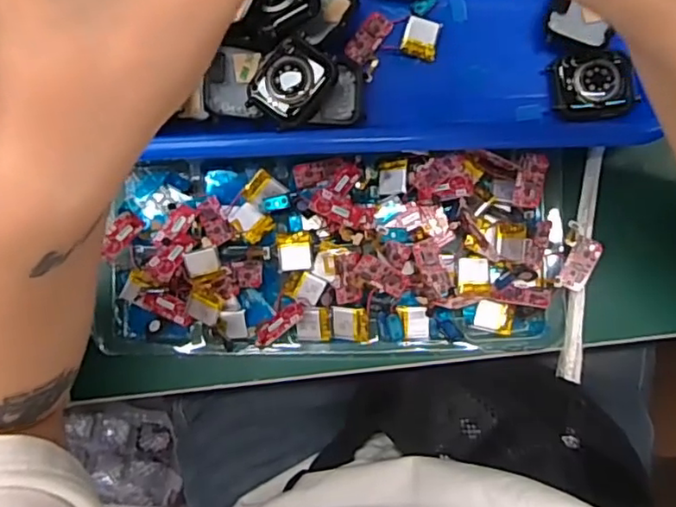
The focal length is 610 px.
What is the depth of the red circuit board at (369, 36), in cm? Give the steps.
Edges: (384, 15), (353, 62)
Real span ≈ 3.1 cm
Span in the image = √((384 − 353)² + (62 − 15)²) = 56 px
Depth = focal length × real span ÷ span in the image = 610 × 3.1 ÷ 56 = 33.8 cm
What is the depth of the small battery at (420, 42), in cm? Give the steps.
Edges: (427, 19), (415, 59)
Real span ≈ 2.3 cm
Span in the image = √((427 − 415)² + (59 − 19)²) = 42 px
Depth = focal length × real span ÷ span in the image = 610 × 2.3 ÷ 42 = 33.4 cm
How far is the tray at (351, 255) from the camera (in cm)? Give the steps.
Edges: (106, 246), (600, 255)
Real span ≈ 27.2 cm
Span in the image = √((600 − 106)² + (255 − 246)²) = 494 px
Depth = focal length × real span ÷ span in the image = 610 × 27.2 ÷ 494 = 33.6 cm
